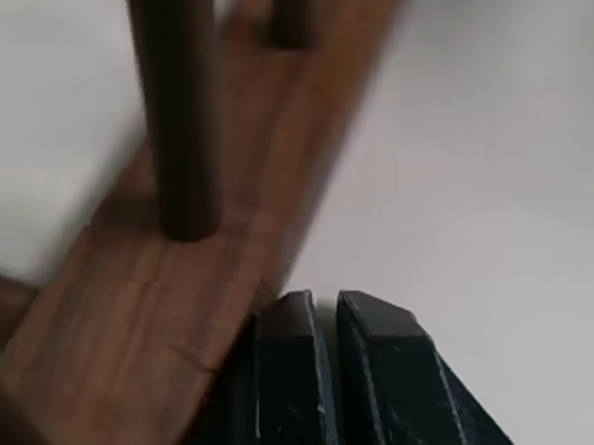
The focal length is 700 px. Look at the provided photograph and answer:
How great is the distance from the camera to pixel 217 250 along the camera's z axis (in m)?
0.091

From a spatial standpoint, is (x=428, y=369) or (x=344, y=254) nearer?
(x=428, y=369)

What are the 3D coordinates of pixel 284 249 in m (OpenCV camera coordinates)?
(-0.002, 0.004, 0.096)

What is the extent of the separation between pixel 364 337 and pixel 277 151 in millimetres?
38

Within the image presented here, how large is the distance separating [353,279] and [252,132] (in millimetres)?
26

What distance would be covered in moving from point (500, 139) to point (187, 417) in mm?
78

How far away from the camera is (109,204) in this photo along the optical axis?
9.3 centimetres

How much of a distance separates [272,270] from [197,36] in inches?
1.31

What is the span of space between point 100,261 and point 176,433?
0.026m

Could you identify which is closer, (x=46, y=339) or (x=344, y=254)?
(x=46, y=339)

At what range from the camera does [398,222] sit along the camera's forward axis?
0.112 m

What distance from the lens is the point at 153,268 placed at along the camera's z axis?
88 millimetres

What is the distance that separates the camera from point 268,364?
0.075m

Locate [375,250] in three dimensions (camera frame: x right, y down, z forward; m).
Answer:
(0.012, 0.004, 0.108)

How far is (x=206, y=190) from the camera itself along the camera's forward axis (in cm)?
8.7

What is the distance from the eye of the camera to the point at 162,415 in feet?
0.250

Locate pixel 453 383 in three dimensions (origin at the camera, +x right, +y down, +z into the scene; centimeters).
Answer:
(1.6, 1.6, 7.0)

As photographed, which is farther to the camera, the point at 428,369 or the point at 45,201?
the point at 45,201

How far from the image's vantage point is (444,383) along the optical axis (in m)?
0.069

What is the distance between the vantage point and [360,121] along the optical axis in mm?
123
